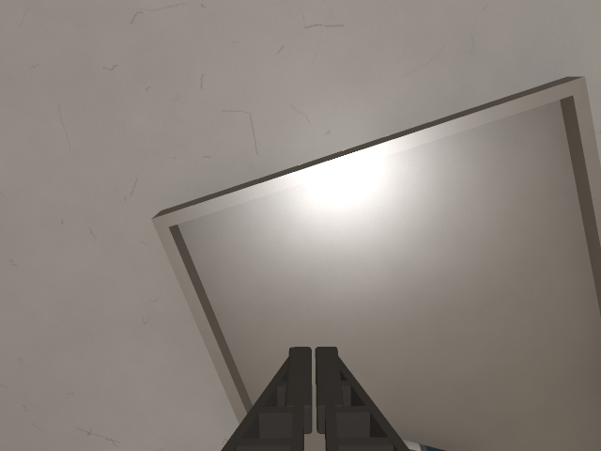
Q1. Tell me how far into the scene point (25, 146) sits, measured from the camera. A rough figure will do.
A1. 23cm

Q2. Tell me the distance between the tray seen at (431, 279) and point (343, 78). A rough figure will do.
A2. 10cm

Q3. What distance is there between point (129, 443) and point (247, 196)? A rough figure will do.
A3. 16cm

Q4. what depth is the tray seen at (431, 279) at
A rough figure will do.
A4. 25cm

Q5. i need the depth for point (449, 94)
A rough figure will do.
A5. 22cm

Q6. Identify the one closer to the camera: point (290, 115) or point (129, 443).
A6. point (290, 115)

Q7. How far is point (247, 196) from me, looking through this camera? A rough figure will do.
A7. 22cm

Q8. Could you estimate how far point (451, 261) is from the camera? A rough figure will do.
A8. 24cm

